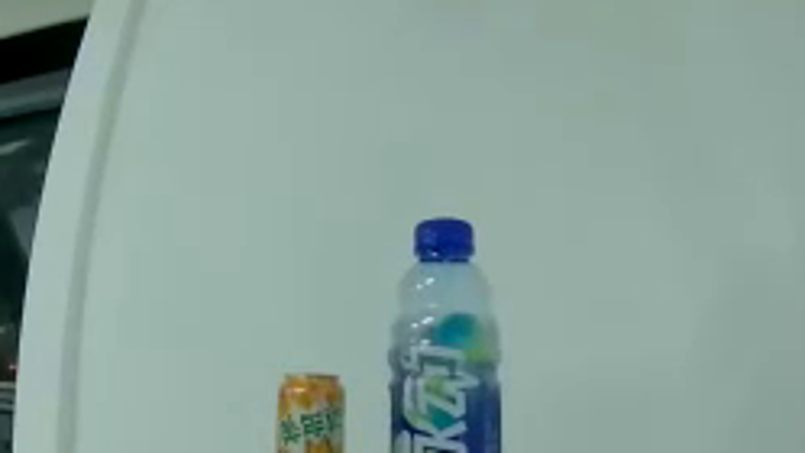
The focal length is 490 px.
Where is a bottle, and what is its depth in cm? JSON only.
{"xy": [450, 376], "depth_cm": 27.3}
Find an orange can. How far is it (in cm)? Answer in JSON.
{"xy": [305, 438], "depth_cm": 41.8}
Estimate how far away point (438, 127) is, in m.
0.717
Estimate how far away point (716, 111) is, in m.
0.571
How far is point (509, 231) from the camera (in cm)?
67.5
